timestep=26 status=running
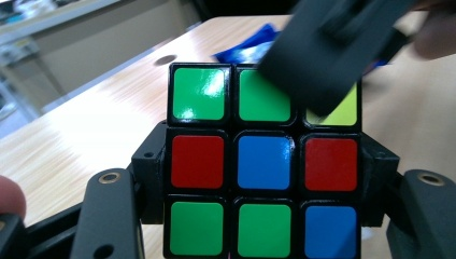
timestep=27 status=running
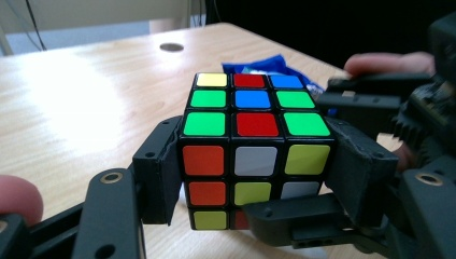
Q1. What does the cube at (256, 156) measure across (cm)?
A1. about 5.3 cm

